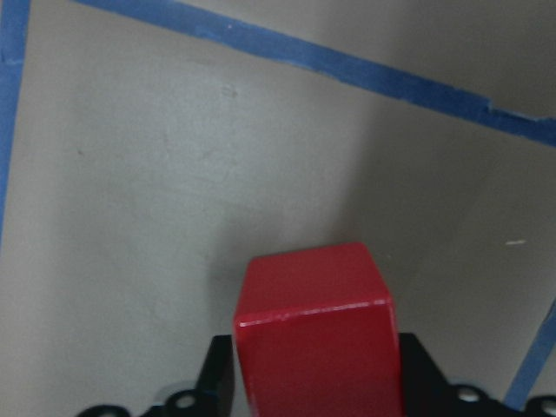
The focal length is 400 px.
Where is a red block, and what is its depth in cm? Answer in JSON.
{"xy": [315, 325], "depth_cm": 12.3}
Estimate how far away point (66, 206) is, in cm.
16.4
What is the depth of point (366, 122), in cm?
15.3
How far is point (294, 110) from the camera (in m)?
0.153
